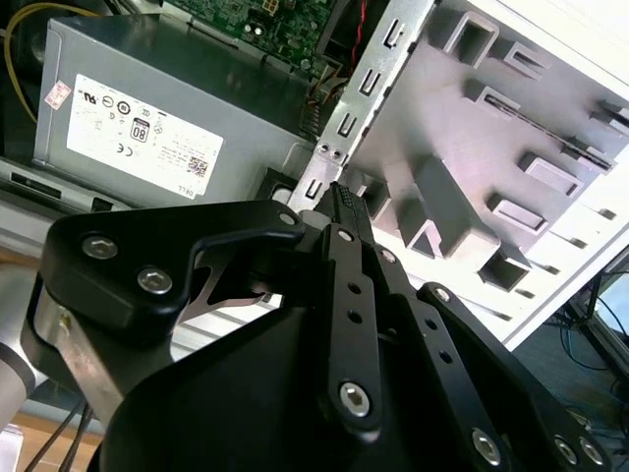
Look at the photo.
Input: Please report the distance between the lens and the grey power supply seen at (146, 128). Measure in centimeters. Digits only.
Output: 20.4
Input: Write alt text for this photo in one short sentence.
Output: A black robotic gripper reaches over an open computer case with a metal power supply and a green circuit board.
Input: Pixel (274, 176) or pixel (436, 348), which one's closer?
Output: pixel (436, 348)
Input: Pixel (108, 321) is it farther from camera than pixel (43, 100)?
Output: Nope.
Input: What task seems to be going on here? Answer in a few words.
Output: Working on an open computer
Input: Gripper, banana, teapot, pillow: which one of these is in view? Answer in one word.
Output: Gripper
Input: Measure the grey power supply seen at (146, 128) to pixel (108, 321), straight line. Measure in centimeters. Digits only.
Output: 15.9
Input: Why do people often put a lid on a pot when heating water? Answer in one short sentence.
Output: A lid keeps heat in, so the water boils sooner.
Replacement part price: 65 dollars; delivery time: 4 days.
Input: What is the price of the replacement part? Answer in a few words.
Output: 65 dollars
